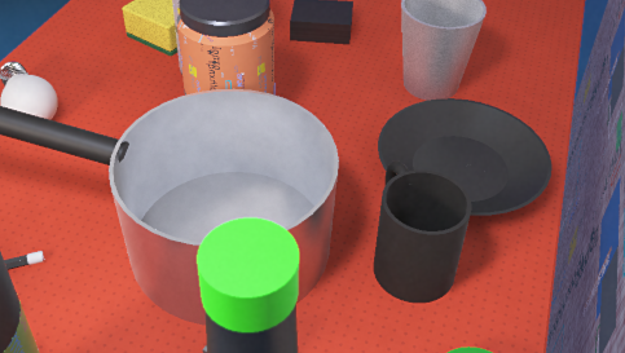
Is the jar located at column 227, row 36 nearer to the camera than the cup located at column 436, row 45, or the other way round?
=> jar
Is the surface at column 572, row 217 nearer to the camera than the bulb located at column 27, row 92, or the other way round?
=> bulb located at column 27, row 92
The plate located at column 470, row 150 vs the surface at column 250, row 241: how much deeper into the scene is the first? Report lengths in mm. Just the number.
=> 475
